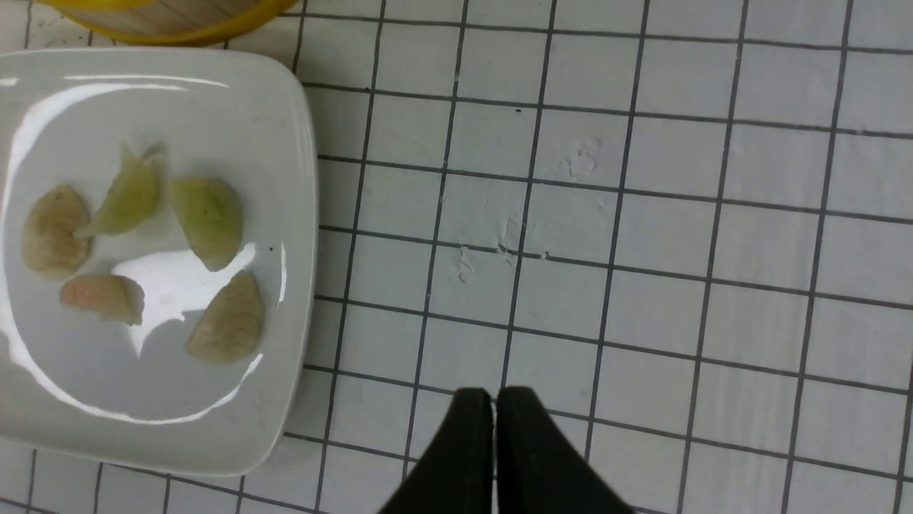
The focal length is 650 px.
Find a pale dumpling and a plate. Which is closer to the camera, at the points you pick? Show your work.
Pale dumpling: pixel (223, 341), depth ~ 35.0 cm
Plate: pixel (112, 398), depth ~ 39.0 cm
Depths: 35.0 < 39.0
Closer to the camera: pale dumpling
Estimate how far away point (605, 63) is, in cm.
34.4
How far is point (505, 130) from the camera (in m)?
0.356
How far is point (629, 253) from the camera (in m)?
0.339
